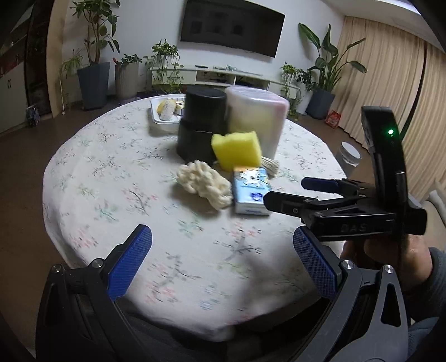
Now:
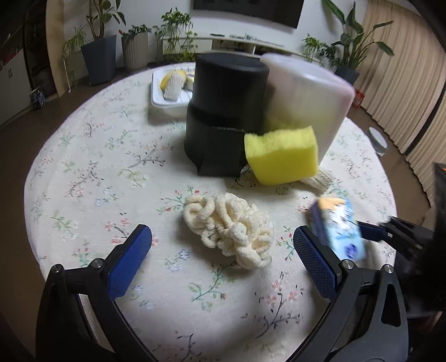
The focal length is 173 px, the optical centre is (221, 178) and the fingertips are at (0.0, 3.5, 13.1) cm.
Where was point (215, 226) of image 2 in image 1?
[195, 178]
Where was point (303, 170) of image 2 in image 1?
[248, 156]
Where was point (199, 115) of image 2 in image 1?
[186, 124]
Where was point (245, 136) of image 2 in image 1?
[212, 135]
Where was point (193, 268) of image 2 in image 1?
[181, 212]
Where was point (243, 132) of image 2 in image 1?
[212, 133]
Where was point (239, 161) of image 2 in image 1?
[211, 154]
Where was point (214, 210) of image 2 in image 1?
[194, 168]
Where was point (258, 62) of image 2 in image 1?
[222, 92]
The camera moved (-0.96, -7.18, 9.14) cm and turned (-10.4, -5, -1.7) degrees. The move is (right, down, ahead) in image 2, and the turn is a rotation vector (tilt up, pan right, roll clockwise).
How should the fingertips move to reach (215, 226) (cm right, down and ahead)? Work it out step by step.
In image 1: (195, 178)
Lens distortion: small
Without the rotation = (195, 178) rotated by (10.4, 5, 1.7) degrees = (210, 146)
Shift in y = 146 - 226 = -80 px
Pixels from centre = 146 - 178 = -32 px
Depth = (focal length * move down - pixels from centre * move ahead) / shift = (173 * (-7.18) - (-32) * 9.14) / (-80) = (-1242.14 - (-292.48)) / (-80) = -949.66 / (-80) = 11.9 cm
Right of the camera = (x - centre x) * depth / focal length = (215 - 221) * 11.9 / 173 = -0.4 cm
Down from the camera = (y - centre y) * depth / focal length = (226 - 178) * 11.9 / 173 = 3.3 cm
From the fingertips = (right, down, depth) - fingertips = (-0.4, 3.3, 11.9) - (0.0, 3.5, 13.1) = (-0.4, -0.2, -1.2) cm
Would the fingertips close on that exact spot? yes
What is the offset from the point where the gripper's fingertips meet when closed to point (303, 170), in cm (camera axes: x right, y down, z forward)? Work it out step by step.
In image 1: (248, 156)
Lens distortion: small
Without the rotation = (248, 156) rotated by (10.4, 5, 1.7) degrees = (266, 123)
Shift in y = 123 - 170 = -47 px
Pixels from centre = 123 - 178 = -55 px
Depth = (focal length * move down - pixels from centre * move ahead) / shift = (173 * (-7.18) - (-55) * 9.14) / (-47) = (-1242.14 - (-502.7)) / (-47) = -739.44 / (-47) = 15.7 cm
Right of the camera: about 8.0 cm
Down from the camera: about -0.8 cm
From the fingertips = (right, down, depth) - fingertips = (8.0, -0.8, 15.7) - (0.0, 3.5, 13.1) = (8.0, -4.3, 2.6) cm
Would the fingertips close on that exact spot? no
